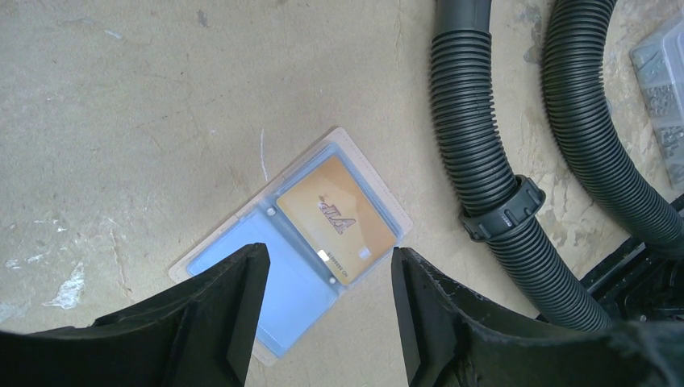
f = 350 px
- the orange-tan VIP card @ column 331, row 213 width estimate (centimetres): 6
